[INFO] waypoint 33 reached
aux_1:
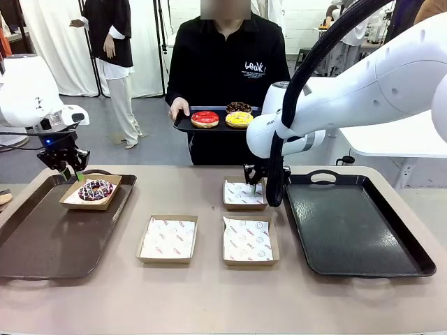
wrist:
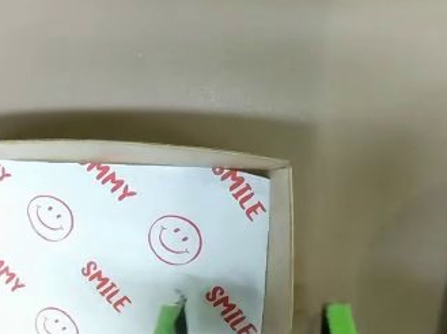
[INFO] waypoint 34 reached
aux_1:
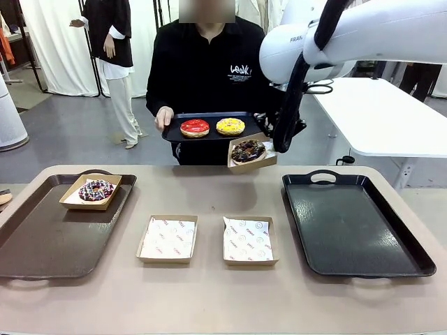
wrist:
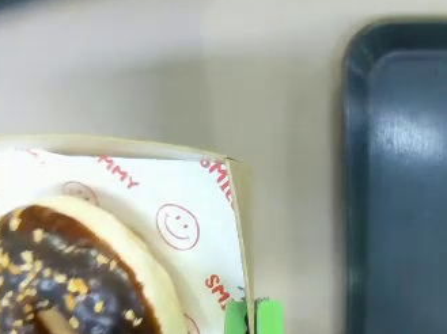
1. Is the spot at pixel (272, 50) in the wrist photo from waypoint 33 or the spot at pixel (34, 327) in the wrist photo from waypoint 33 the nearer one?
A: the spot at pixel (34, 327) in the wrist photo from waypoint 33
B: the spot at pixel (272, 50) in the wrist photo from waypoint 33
B
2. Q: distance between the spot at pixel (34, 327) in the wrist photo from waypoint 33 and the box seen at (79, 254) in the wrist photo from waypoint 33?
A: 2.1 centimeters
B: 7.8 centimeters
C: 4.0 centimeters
C
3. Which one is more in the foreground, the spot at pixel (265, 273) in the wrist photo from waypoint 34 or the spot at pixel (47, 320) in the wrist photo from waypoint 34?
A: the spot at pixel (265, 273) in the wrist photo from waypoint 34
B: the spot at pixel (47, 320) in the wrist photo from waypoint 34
B
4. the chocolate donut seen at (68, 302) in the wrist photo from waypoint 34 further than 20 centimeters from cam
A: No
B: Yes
A
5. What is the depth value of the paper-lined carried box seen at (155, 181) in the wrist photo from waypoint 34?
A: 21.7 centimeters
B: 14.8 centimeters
B
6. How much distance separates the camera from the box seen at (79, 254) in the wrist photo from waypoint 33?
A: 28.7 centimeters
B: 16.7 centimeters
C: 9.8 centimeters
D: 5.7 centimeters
B
